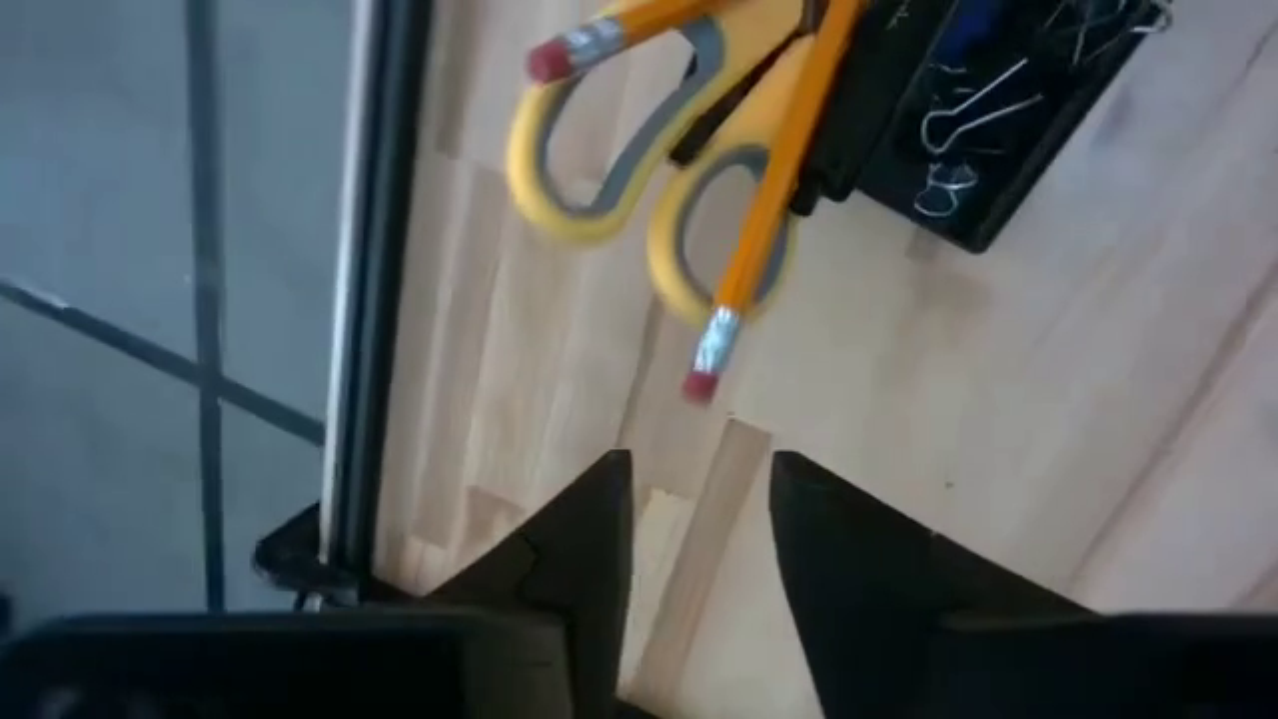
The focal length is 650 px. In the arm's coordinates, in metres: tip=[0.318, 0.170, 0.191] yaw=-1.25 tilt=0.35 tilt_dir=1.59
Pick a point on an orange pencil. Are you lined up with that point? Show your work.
Orange pencil: pixel (733, 298)
Spot straight below the gripper: (811, 310)
Error right in the picture: about -0.006 m
Error up in the picture: about 0.024 m
Picture right, in the arm's axes = (cos(yaw), sin(yaw)) = (cos(-1.25), sin(-1.25)) = (0.315, -0.949)
Picture up, in the arm's axes = (-sin(yaw), cos(yaw)) = (0.949, 0.315)
Move = error right * picture right + error up * picture up = -0.006 * (0.315, -0.949) + 0.024 * (0.949, 0.315) = (0.021, 0.013) m
Goal = tip + move = (0.318, 0.170) + (0.021, 0.013) = (0.339, 0.183) m
Distance to move = sqrt(0.021^2 + 0.013^2) = 0.025 m
Lined up (within 0.02 m)? 0.025 >= 0.02, so no
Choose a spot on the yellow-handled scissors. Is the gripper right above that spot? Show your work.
Yellow-handled scissors: pixel (721, 38)
Spot straight below the gripper: (811, 310)
Error right in the picture: about -0.014 m
Error up in the picture: about 0.084 m
Picture right, in the arm's axes = (cos(yaw), sin(yaw)) = (cos(-1.25), sin(-1.25)) = (0.315, -0.949)
Picture up, in the arm's axes = (-sin(yaw), cos(yaw)) = (0.949, 0.315)
Move = error right * picture right + error up * picture up = -0.014 * (0.315, -0.949) + 0.084 * (0.949, 0.315) = (0.075, 0.040) m
Goal = tip + move = (0.318, 0.170) + (0.075, 0.040) = (0.393, 0.210) m
Distance to move = sqrt(0.075^2 + 0.040^2) = 0.085 m
Lined up (within 0.02 m)? 0.085 >= 0.02, so no
